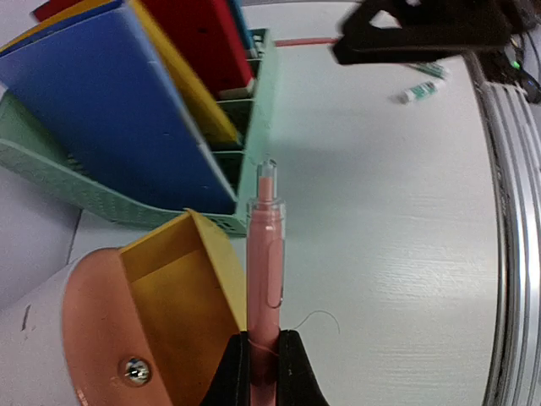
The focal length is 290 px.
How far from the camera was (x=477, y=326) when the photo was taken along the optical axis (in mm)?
278

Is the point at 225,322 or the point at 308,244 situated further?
the point at 308,244

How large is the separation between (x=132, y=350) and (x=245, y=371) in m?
0.156

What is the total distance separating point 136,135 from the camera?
233 mm

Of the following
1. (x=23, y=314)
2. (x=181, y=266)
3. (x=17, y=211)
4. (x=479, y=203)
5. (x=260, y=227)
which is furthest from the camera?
(x=17, y=211)

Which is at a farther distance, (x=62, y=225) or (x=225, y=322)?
(x=62, y=225)

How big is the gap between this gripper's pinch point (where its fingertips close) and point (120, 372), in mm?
131

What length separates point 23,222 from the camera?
1.233ft

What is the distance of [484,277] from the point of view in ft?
0.973

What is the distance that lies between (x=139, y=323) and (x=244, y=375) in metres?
0.173

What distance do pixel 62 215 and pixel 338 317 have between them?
515 millimetres

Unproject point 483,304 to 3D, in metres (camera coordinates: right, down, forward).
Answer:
(0.293, 0.140, 0.285)

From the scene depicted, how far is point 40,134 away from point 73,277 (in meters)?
0.248

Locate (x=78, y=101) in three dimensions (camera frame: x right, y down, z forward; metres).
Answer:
(-0.161, -0.085, 0.206)

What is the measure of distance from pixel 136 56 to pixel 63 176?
184 mm

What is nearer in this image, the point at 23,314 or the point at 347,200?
the point at 23,314

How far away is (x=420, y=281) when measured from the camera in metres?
0.320

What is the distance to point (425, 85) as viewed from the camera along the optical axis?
398mm

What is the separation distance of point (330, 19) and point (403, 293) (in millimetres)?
538

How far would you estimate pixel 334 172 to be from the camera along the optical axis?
399 millimetres

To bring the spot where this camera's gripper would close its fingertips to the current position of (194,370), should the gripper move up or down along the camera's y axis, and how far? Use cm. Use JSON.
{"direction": "down", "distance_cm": 12.1}

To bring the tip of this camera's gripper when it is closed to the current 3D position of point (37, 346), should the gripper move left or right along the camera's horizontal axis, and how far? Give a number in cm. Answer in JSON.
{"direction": "left", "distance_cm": 14.9}

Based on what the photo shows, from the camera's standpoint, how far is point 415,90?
0.398m

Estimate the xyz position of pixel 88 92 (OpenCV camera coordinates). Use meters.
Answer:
(-0.139, -0.085, 0.191)

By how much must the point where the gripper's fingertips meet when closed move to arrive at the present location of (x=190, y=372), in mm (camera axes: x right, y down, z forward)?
(-73, 125, 157)

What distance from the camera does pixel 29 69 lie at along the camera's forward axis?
0.175 metres

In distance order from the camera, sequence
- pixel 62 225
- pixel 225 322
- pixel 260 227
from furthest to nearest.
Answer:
1. pixel 62 225
2. pixel 225 322
3. pixel 260 227
